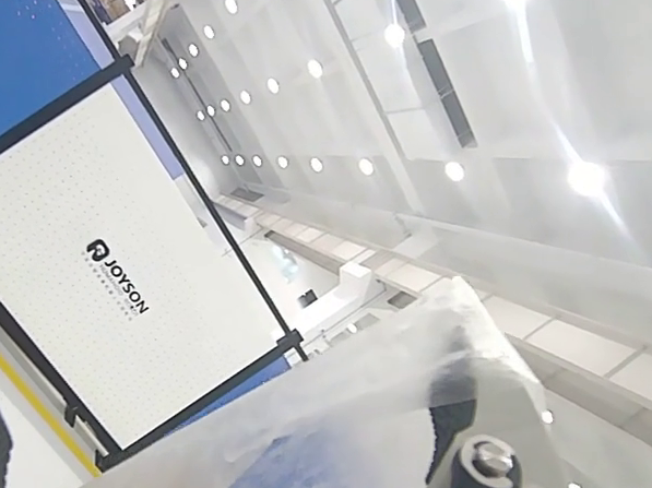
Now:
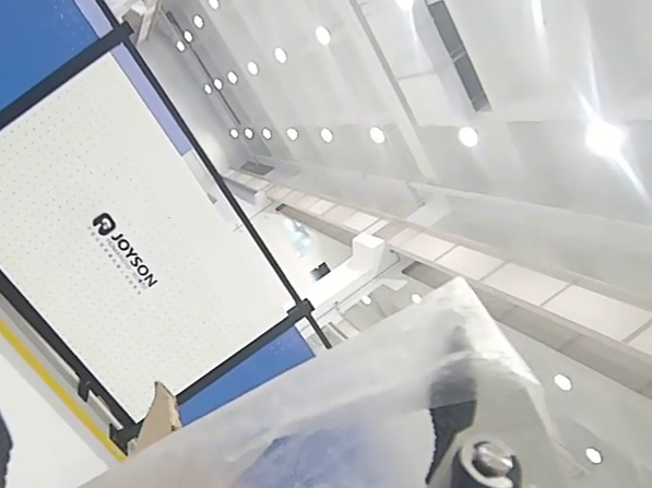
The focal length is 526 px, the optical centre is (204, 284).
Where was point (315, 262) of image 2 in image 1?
[302, 289]
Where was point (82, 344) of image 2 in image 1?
[71, 369]
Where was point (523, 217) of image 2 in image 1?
[507, 251]
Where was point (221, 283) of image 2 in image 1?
[211, 311]
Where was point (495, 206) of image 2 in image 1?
[480, 240]
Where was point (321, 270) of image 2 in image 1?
[308, 297]
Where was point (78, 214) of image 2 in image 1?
[72, 239]
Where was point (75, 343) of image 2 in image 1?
[65, 368]
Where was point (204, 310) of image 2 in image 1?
[194, 338]
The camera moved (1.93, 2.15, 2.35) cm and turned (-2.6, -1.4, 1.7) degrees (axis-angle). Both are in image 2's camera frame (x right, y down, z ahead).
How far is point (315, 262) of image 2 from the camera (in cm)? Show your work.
Match in image 1: (302, 289)
Lens distortion: small
Without the rotation = (302, 289) rotated by (2.6, 1.4, -1.7) degrees = (315, 262)
Shift in x = 315 − 315 = 0 px, too small to triangulate
Depth ≈ 1339.7 cm
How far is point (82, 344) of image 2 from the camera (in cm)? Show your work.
Match in image 1: (71, 369)
Lens distortion: small
Without the rotation = (71, 369) rotated by (2.6, 1.4, -1.7) degrees = (88, 348)
Shift in x = 88 − 82 = 6 px, too small to triangulate
Depth ≈ 244.3 cm
